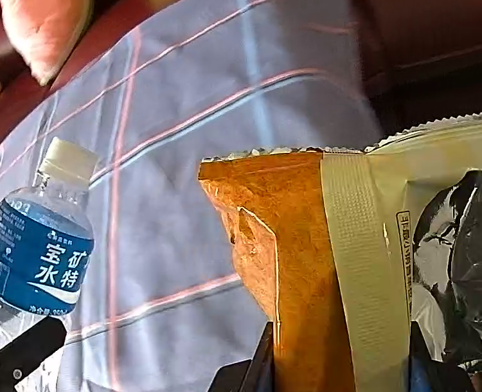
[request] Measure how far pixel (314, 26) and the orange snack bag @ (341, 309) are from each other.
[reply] About 0.379 m
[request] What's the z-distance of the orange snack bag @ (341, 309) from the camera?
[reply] About 0.093 m
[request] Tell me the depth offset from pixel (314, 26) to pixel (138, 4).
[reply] About 0.358 m
